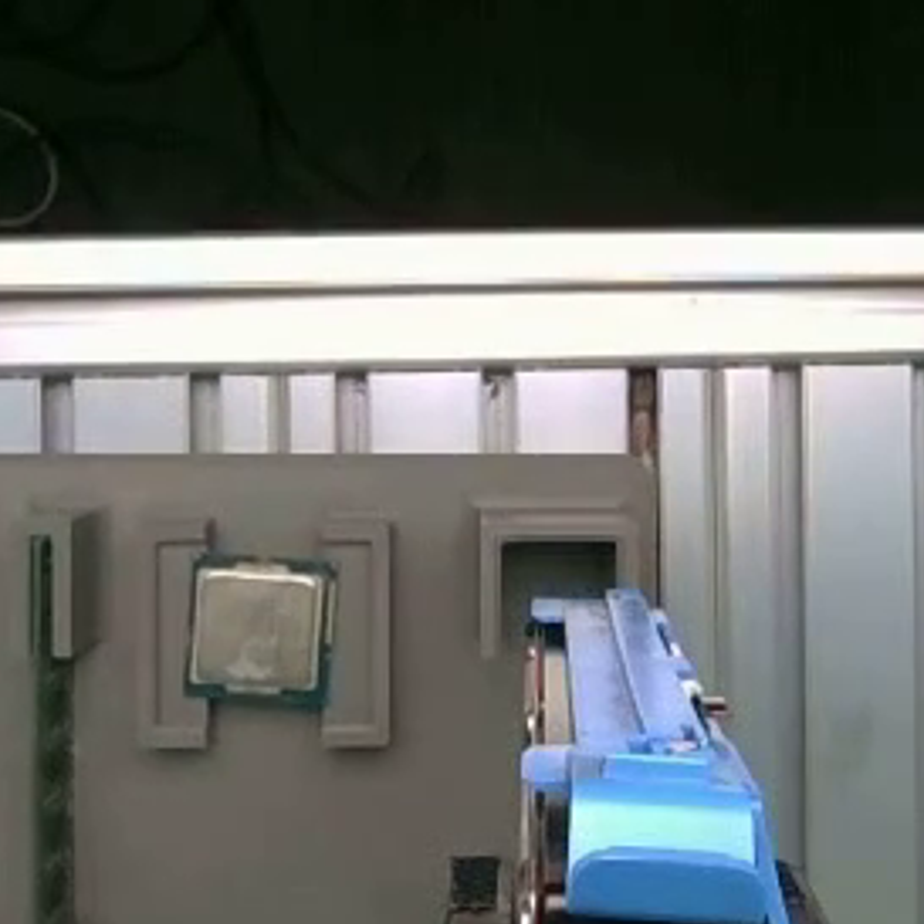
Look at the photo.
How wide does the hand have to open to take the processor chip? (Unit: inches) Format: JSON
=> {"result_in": 1.3}
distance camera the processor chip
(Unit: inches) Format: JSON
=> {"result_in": 13.5}
